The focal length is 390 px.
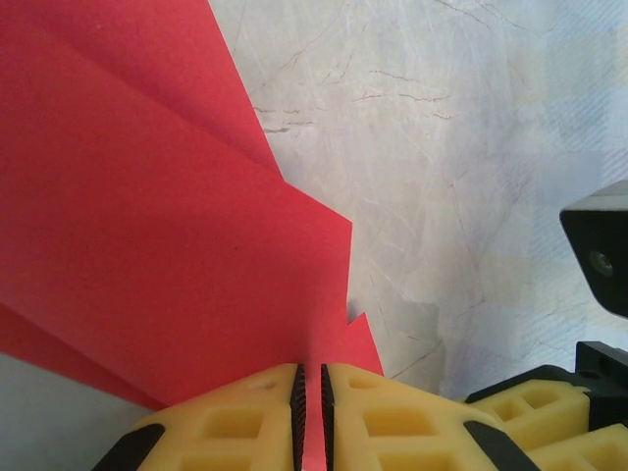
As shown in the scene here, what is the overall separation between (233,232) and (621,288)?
12.7 cm

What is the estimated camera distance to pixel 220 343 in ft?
0.249

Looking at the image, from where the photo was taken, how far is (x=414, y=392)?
72 millimetres

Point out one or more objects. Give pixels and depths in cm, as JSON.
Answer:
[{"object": "creased red paper", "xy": [147, 226], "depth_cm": 6.5}]

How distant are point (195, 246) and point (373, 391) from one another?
1.70 inches

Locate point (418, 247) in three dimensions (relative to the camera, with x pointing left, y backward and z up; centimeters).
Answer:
(-3.7, -12.9, -0.4)

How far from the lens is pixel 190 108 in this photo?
68mm

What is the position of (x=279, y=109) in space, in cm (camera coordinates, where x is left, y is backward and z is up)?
(0.7, -8.7, 2.9)

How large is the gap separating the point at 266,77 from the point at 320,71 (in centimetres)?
1.7

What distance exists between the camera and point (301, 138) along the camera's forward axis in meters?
0.092

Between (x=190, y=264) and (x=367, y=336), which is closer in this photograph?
(x=190, y=264)

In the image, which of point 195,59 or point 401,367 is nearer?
point 195,59

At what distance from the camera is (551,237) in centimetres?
21.9

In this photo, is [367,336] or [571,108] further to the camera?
[571,108]

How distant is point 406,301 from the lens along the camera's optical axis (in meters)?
0.127

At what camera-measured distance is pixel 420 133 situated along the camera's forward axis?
0.405 ft

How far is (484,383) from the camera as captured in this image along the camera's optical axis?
174mm

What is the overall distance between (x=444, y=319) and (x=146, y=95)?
4.93 inches
